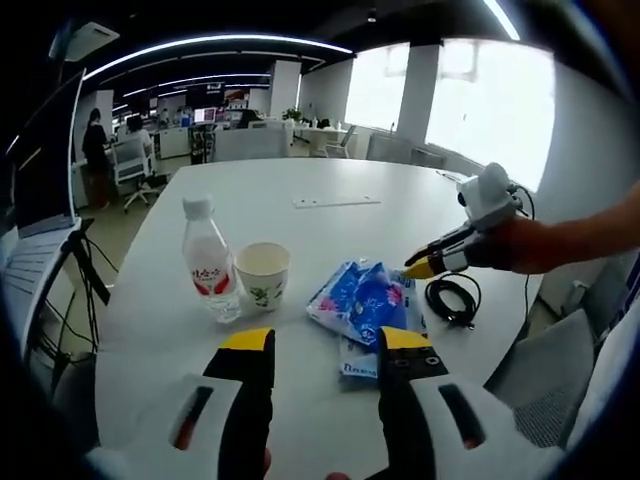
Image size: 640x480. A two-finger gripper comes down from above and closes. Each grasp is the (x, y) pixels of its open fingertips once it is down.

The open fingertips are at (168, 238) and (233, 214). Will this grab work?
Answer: Yes

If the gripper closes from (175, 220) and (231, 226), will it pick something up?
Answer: Yes

